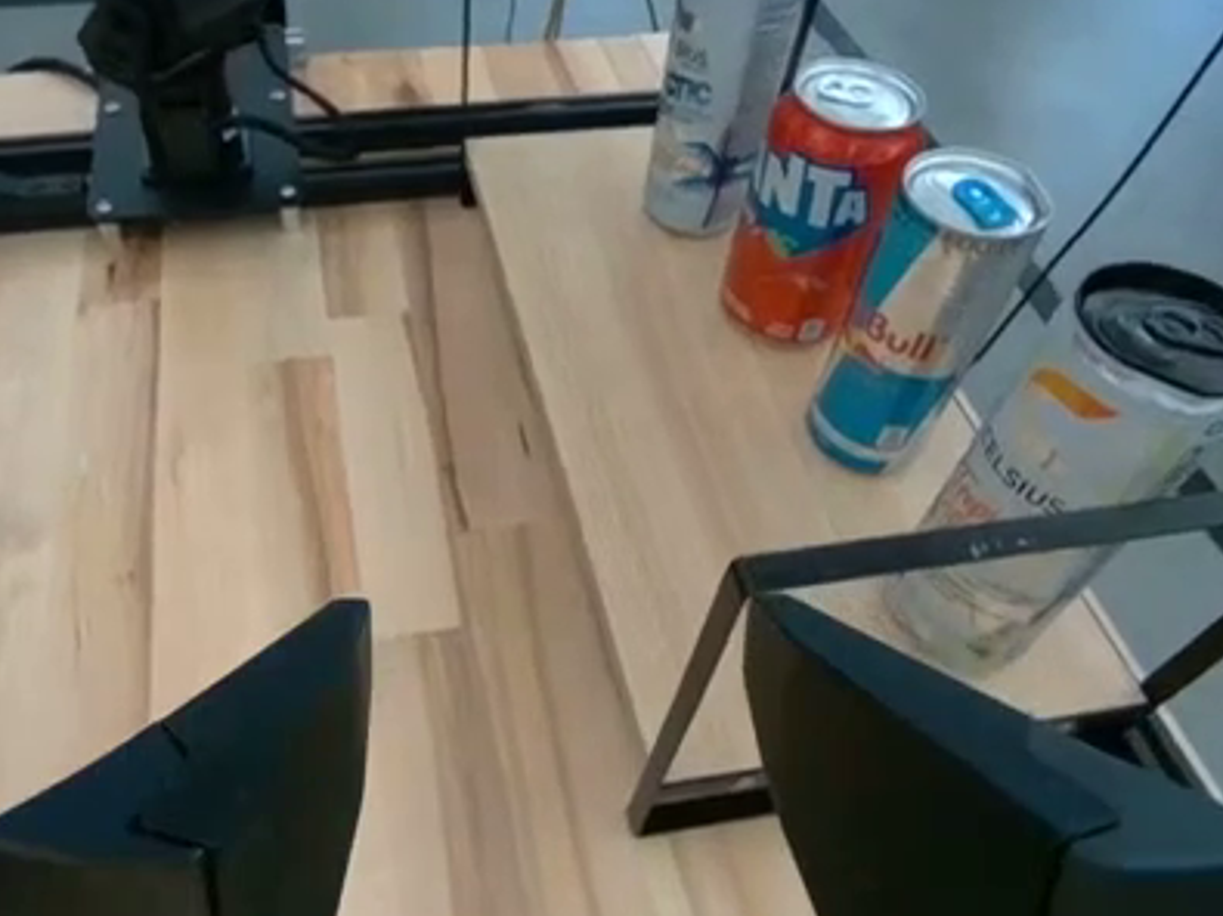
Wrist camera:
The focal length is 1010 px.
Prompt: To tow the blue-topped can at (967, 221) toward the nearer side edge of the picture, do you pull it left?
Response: no

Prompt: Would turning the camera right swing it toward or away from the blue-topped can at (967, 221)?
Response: toward

